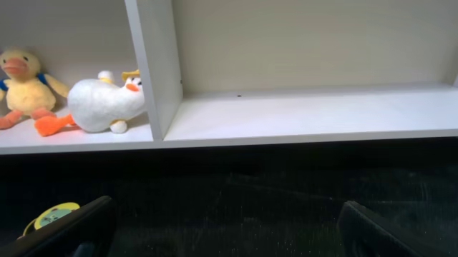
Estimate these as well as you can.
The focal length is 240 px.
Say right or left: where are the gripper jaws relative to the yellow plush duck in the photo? Right.
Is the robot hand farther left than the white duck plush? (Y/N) N.
